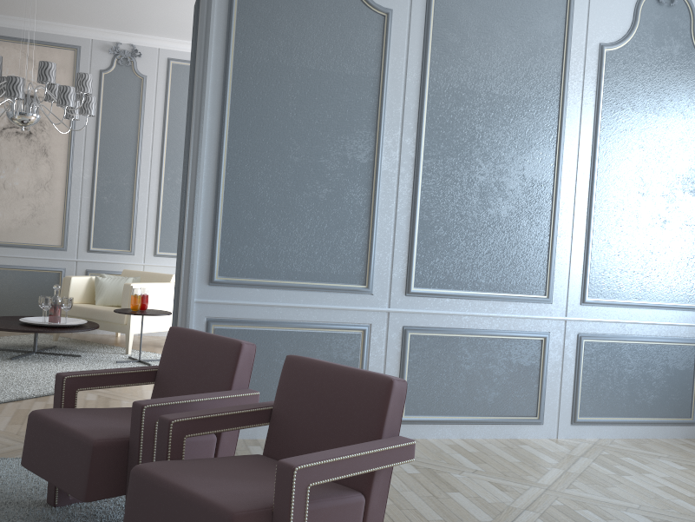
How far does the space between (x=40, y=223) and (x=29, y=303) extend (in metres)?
0.72

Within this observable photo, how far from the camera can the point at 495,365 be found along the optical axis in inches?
162

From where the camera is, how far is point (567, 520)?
2.92m

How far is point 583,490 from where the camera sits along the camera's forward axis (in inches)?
131

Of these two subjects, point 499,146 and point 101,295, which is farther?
point 101,295

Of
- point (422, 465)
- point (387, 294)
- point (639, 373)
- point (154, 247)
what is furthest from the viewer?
point (154, 247)

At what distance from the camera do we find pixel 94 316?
241 inches

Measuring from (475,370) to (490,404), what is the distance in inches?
8.2

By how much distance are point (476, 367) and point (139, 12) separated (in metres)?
4.13

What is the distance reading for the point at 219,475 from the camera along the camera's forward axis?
2.02 meters

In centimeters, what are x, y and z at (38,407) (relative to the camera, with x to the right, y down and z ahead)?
(-164, 78, 409)

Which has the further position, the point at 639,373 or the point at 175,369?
the point at 639,373

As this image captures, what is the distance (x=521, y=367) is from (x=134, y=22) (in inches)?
177

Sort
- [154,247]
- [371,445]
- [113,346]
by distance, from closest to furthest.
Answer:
[371,445] < [113,346] < [154,247]

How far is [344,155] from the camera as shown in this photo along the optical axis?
12.6 feet

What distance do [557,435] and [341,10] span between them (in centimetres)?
254

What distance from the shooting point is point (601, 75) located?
4207 mm

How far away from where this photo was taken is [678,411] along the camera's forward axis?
14.6 feet

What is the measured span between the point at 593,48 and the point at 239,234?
86.5 inches

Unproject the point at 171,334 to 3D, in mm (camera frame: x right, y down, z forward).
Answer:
(-659, 276, 2884)

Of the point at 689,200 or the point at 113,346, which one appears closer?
the point at 689,200

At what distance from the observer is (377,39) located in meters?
3.86

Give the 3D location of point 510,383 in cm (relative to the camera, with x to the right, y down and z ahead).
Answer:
(88, 66, 415)
